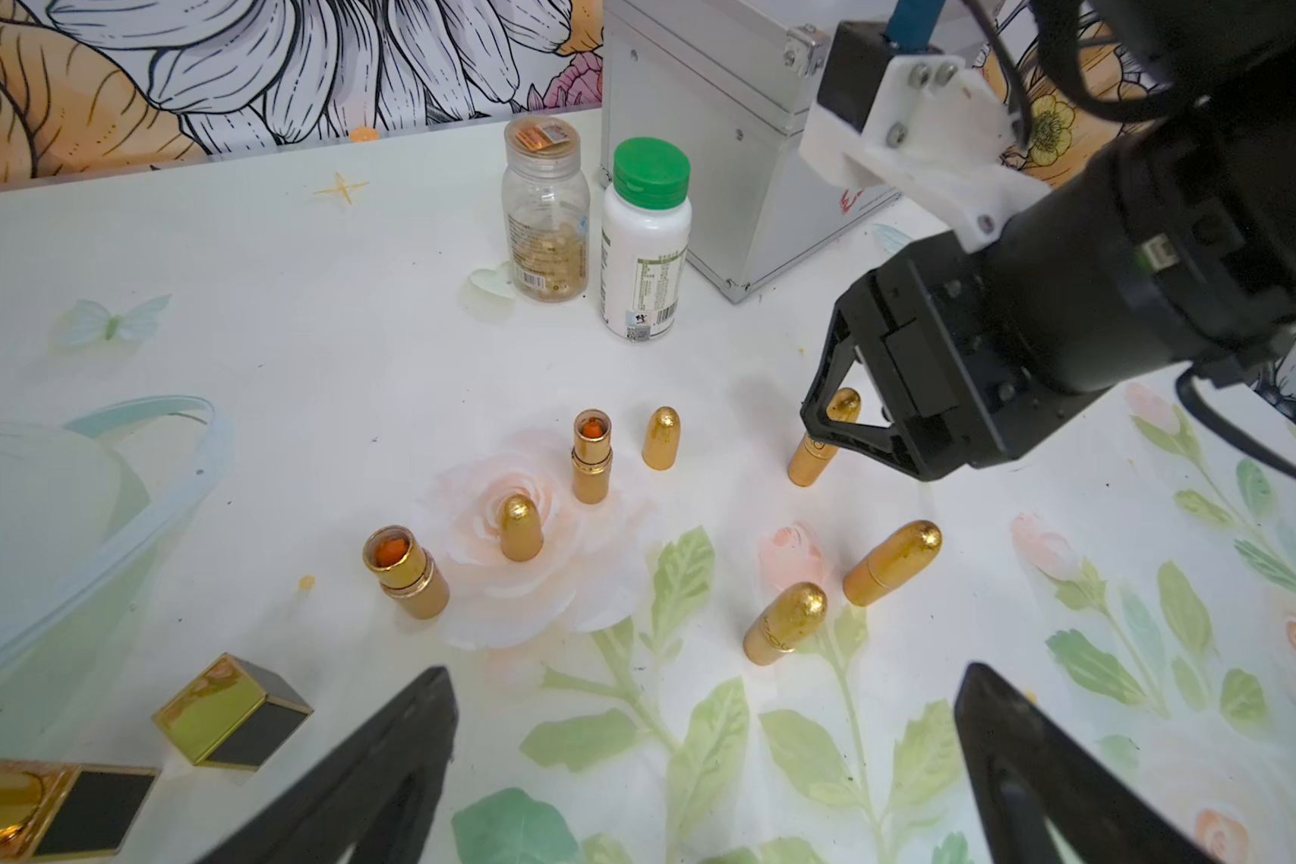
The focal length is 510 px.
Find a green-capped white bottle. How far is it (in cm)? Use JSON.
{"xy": [645, 235], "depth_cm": 27.8}
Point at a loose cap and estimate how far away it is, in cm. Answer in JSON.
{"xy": [521, 528], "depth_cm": 23.2}
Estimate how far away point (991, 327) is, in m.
0.158
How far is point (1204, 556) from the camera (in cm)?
33.7
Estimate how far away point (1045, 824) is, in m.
0.083
